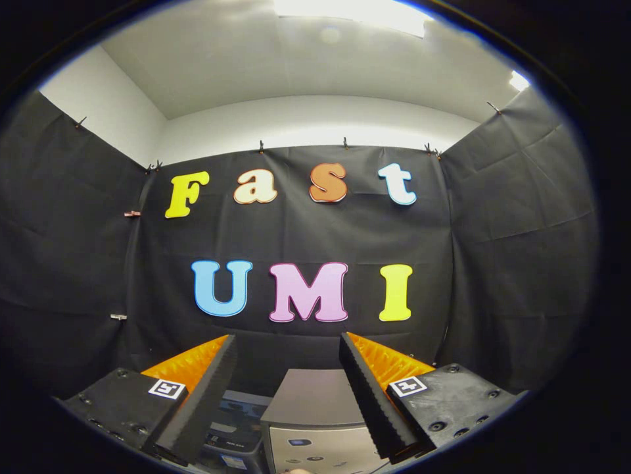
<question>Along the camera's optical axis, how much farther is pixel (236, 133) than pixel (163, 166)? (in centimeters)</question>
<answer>70.0</answer>
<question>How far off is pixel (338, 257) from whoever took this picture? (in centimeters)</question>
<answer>94.6</answer>
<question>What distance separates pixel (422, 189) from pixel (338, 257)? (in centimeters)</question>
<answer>63.8</answer>
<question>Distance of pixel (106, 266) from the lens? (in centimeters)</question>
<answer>71.4</answer>
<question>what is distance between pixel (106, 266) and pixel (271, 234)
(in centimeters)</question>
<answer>93.5</answer>
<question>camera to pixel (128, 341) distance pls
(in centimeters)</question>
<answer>68.7</answer>
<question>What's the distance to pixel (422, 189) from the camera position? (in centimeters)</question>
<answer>105.0</answer>
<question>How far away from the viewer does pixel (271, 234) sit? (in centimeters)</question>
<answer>98.5</answer>
